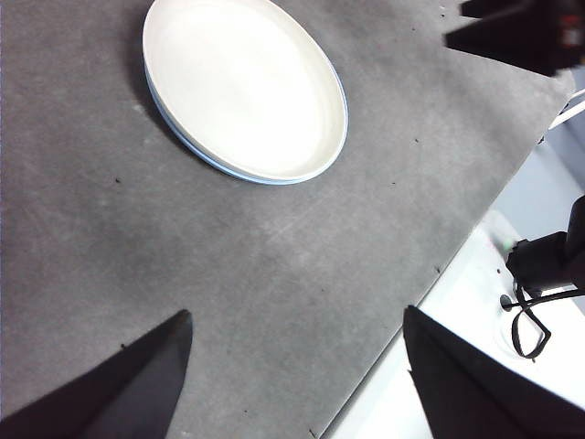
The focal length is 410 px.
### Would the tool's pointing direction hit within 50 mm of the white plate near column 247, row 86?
no

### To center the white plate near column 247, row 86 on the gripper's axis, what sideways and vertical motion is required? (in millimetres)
left 52 mm, up 51 mm

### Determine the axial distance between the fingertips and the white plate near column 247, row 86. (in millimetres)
approximately 319 mm

